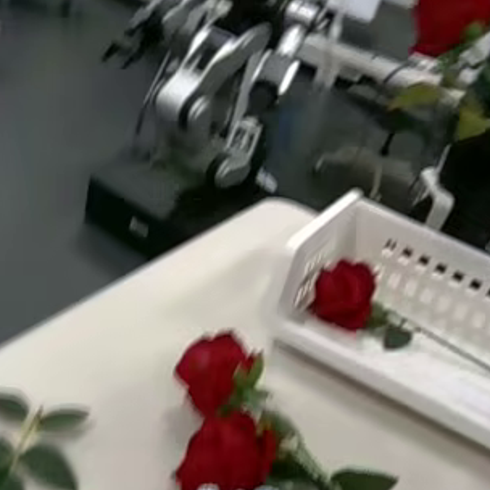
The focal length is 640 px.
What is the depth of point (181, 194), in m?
2.432
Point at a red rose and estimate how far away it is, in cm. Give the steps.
Position in the image: (231, 453)
Edge pixels: (180, 466), (275, 443)
Span in pixels = √((275 - 180)² + (466 - 443)²) = 98 px
True span ≈ 7.8 cm
Distance = focal length × true span / span in pixels = 640 × 7.8 / 98 = 50.9 cm
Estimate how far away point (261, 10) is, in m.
2.073
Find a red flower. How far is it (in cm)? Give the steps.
Position in the image: (347, 292)
Edge pixels: (337, 324), (351, 262)
Span in pixels = √((351 - 337)² + (324 - 262)²) = 64 px
True span ≈ 7.7 cm
Distance = focal length × true span / span in pixels = 640 × 7.7 / 64 = 77.0 cm
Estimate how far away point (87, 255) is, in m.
2.305
